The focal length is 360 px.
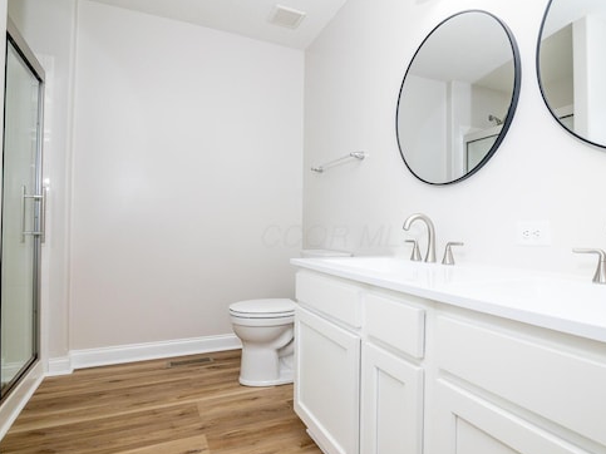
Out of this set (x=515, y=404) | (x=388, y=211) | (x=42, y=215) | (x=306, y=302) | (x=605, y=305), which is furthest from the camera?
(x=42, y=215)

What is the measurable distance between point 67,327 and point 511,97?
293 centimetres

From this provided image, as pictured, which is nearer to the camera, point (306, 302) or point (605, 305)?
point (605, 305)

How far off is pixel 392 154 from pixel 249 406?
1.58 m

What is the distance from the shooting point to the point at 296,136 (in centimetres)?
319

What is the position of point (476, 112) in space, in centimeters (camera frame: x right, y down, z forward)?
(72, -48, 143)

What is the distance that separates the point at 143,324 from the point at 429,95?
2.47 m

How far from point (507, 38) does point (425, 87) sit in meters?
0.45

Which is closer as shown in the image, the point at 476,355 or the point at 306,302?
the point at 476,355

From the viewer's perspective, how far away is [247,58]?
3.05 metres

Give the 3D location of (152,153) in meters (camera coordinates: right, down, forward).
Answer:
(-1.09, -0.54, 2.80)

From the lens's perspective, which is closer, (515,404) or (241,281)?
(515,404)

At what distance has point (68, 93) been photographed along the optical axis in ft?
8.45

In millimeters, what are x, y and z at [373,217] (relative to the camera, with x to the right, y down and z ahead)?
(428, -55, 2119)

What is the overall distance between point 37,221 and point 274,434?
1983mm

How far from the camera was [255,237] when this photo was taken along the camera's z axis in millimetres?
3055

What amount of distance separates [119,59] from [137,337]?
2011mm

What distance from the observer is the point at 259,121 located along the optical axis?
3077mm

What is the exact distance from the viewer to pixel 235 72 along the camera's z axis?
3014mm

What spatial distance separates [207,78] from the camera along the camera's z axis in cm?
295

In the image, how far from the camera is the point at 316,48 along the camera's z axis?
297cm

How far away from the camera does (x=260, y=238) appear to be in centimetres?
307

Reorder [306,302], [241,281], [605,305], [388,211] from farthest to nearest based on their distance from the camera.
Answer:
1. [241,281]
2. [388,211]
3. [306,302]
4. [605,305]
